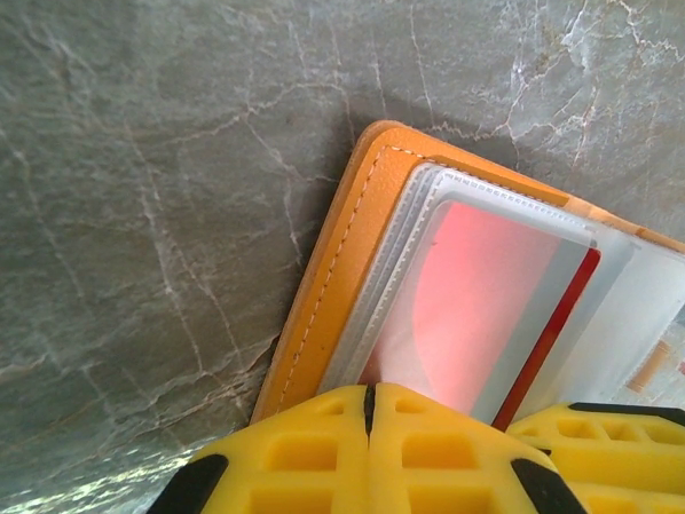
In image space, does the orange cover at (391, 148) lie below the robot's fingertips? no
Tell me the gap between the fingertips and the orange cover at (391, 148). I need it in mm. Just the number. 53
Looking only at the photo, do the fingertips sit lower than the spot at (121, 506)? no
